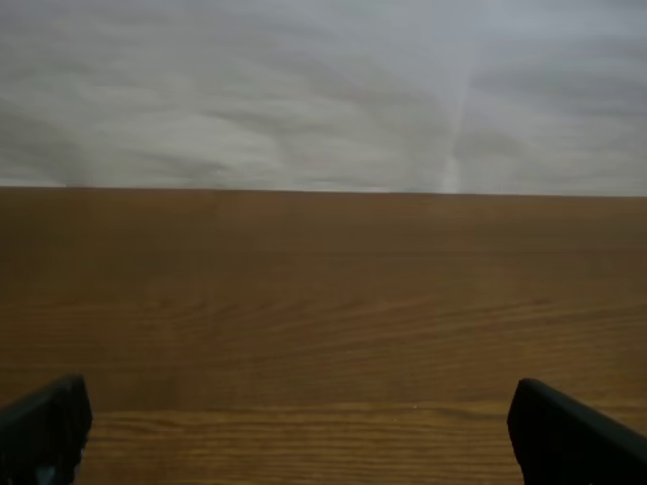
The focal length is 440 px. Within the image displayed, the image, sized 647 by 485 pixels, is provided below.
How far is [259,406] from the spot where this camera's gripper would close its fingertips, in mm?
228

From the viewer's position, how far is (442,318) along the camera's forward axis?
0.41m

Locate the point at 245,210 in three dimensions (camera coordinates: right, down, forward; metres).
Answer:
(-0.104, -0.042, 0.580)

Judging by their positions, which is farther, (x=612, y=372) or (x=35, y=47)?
(x=35, y=47)

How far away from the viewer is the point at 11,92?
1.761ft

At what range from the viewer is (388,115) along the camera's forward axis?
0.61 m

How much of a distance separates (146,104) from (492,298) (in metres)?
0.48

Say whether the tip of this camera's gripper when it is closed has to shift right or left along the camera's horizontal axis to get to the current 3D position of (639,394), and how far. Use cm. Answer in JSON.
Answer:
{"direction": "right", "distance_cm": 24.5}

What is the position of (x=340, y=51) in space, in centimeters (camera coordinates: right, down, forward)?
(2.1, -24.6, 56.5)

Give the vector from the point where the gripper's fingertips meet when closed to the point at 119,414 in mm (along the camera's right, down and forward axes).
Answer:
(-134, 82, 193)

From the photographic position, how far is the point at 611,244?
1.850 feet

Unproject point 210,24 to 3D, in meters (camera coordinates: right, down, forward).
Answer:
(-0.140, -0.270, 0.532)

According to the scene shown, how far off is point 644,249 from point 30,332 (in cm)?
67.2

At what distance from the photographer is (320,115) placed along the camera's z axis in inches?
23.66

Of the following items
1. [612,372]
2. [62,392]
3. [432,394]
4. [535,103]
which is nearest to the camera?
[62,392]

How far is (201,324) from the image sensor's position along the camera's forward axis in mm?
377

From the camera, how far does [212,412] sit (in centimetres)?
29.7

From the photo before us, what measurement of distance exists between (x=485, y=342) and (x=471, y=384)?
0.06 meters

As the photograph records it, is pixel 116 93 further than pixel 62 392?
Yes

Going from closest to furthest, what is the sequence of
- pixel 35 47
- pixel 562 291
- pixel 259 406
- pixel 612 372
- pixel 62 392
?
1. pixel 62 392
2. pixel 259 406
3. pixel 612 372
4. pixel 562 291
5. pixel 35 47

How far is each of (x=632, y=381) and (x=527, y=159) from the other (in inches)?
15.43

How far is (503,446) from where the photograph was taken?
293mm

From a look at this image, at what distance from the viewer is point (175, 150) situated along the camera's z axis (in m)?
0.60

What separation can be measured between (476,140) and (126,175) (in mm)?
507

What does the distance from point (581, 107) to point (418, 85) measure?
239 millimetres

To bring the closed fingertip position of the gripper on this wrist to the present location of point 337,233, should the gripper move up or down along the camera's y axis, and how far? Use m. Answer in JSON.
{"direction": "up", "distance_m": 0.047}

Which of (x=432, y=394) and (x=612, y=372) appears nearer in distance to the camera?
(x=432, y=394)
